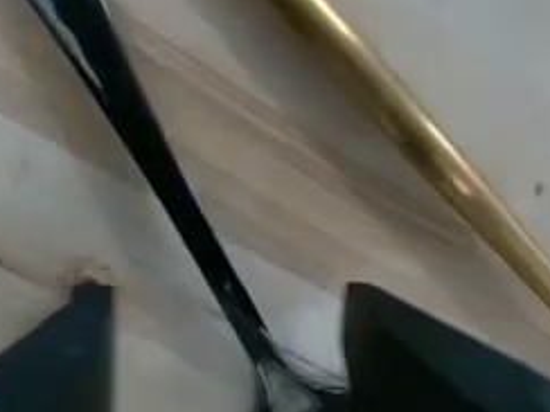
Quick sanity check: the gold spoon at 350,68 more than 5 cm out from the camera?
Yes
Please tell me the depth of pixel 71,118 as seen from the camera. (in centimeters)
9.8 cm
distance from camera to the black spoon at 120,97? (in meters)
0.099 m
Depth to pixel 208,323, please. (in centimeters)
11.2 cm
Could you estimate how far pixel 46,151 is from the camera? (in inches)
3.9 in
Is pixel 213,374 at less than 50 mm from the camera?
No
